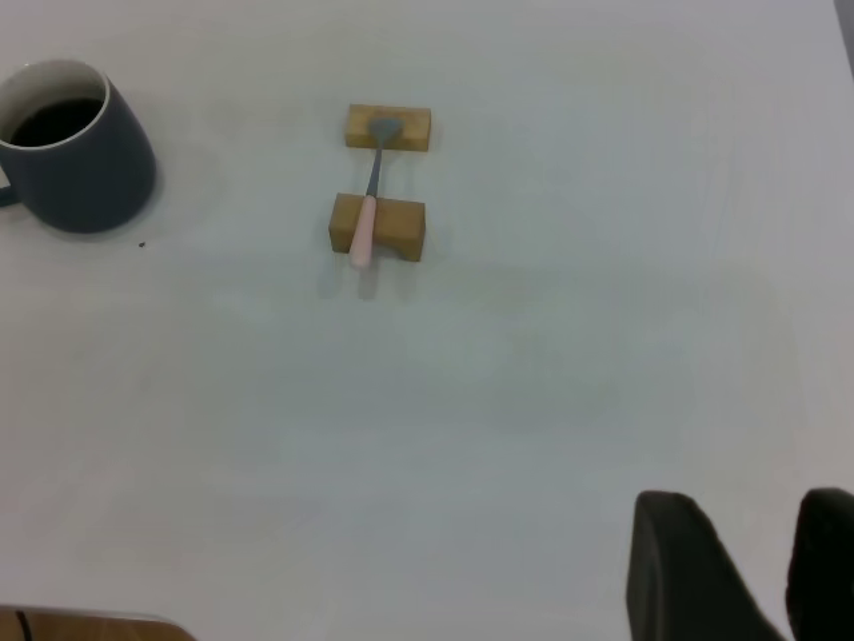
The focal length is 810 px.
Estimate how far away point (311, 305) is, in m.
0.532
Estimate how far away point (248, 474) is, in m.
0.477
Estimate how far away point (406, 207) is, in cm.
53.4
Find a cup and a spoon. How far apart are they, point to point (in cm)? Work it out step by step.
Cup: pixel (78, 154), depth ≈ 49.9 cm
Spoon: pixel (367, 200), depth ≈ 53.2 cm
Offset across the image ≈ 17.5 cm
Depth offset = 53.2 - 49.9 = 3.3 cm
Straight-line distance = sqrt(offset across the image^2 + depth offset^2) = sqrt(17.5^2 + 3.3^2) = 17.8 cm
